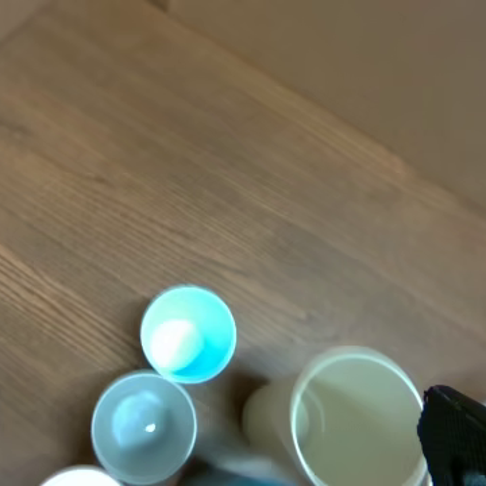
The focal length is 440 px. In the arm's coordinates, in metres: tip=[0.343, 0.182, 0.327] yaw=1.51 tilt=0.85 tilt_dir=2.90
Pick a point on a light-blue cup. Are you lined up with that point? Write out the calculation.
Light-blue cup: at (186, 324)
Going straight down, the gripper lands at: (134, 411)
Offset right in the picture ≈ 0.043 m
Offset up in the picture ≈ 0.076 m
Picture right, in the arm's axes = (cos(yaw), sin(yaw)) = (cos(1.51), sin(1.51)) = (0.061, 0.998)
Picture up, in the arm's axes = (-sin(yaw), cos(yaw)) = (-0.998, 0.061)
Move = offset right × picture right + offset up × picture up = 0.043 × (0.061, 0.998) + 0.076 × (-0.998, 0.061) = (-0.073, 0.048) m
Target = tip + move = (0.343, 0.182) + (-0.073, 0.048) = (0.270, 0.230) m
Distance to move = √((-0.073)² + 0.048²) = 0.087 m
Lined up (within 0.02 m)? 0.087 ≥ 0.02, so no
